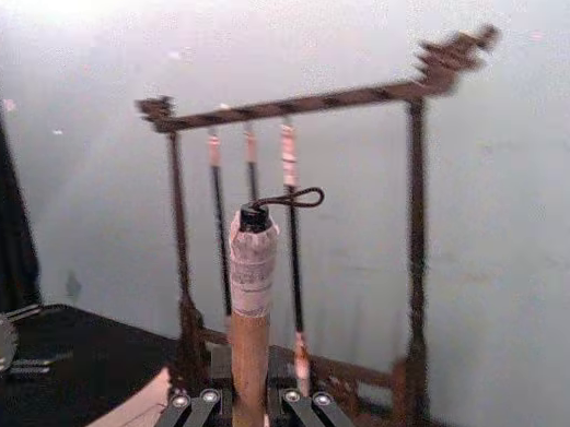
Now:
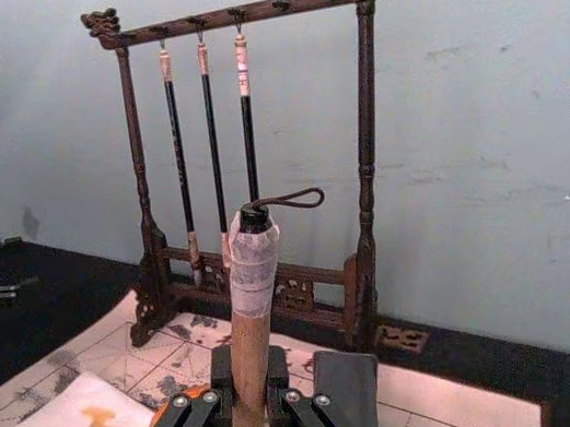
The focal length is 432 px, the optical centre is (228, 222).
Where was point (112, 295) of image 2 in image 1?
[144, 372]
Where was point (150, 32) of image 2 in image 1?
[202, 119]
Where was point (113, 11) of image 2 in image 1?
[167, 99]
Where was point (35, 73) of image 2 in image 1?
[92, 148]
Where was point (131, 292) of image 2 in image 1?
[164, 372]
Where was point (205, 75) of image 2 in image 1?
[251, 163]
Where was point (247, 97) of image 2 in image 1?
[291, 186]
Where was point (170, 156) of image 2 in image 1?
[212, 239]
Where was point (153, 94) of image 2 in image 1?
[200, 177]
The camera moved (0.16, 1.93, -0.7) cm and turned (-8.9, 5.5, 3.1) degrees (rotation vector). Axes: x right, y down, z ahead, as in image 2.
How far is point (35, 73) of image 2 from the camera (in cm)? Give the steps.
In image 1: (92, 148)
Lens distortion: small
With the camera's turn undone = (92, 148) rotated by (8.9, -5.5, -3.1) degrees = (32, 82)
Shift in y = 82 − 73 = 9 px, too small to triangulate
Depth by eye ≈ 72.9 cm
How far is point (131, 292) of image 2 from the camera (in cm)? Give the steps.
In image 1: (164, 372)
Lens distortion: small
With the camera's turn undone = (164, 372) rotated by (8.9, -5.5, -3.1) degrees = (131, 306)
Shift in y = 306 − 292 = 14 px
Pixels from centre = 306 − 222 = 84 px
Depth = (focal length × move down − pixels from centre × move ahead) ÷ shift = (432 × 1.93 − 84 × (-0.7)) ÷ 14 = (833.76 − (-58.8)) ÷ 14 = 892.56 ÷ 14 = 63.8 cm
